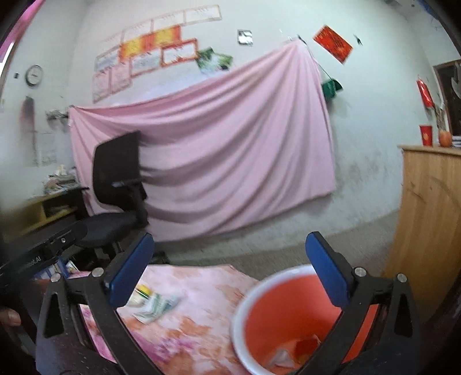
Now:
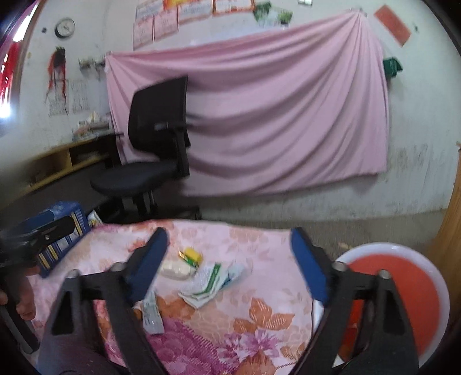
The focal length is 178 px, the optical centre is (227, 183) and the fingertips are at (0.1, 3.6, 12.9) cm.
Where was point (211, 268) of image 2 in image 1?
[158, 298]
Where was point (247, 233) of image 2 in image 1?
[185, 271]
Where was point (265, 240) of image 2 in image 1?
[199, 275]
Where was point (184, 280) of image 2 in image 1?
[138, 307]
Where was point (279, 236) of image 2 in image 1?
[210, 271]
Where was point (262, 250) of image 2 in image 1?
[195, 283]
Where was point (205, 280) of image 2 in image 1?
[151, 305]
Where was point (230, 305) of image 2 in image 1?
[167, 320]
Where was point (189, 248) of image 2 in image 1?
[143, 286]
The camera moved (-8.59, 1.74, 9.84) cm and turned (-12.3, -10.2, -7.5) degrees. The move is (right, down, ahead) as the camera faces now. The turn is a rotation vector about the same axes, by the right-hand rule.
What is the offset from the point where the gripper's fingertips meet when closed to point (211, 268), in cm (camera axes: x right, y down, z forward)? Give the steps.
Same point in image 1: (158, 298)
Lens distortion: too large to triangulate
Depth by eye ≈ 25.5 cm
Right of the camera ≈ -2.5 cm
Down from the camera ≈ 13.2 cm
Offset = (right, down, depth) − fingertips = (-2.5, 13.2, 25.5) − (0.1, 3.6, 12.9) = (-2.6, 9.6, 12.6) cm
Would closing now pinch that exact spot? no
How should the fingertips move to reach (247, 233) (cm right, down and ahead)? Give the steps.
Same point in image 1: (185, 271)
Lens distortion: too large to triangulate
Depth by eye ≈ 32.8 cm
Right of the camera ≈ 3.8 cm
Down from the camera ≈ 9.4 cm
Offset = (right, down, depth) − fingertips = (3.8, 9.4, 32.8) − (0.1, 3.6, 12.9) = (3.7, 5.8, 19.9) cm
Would closing now pinch that exact spot? no
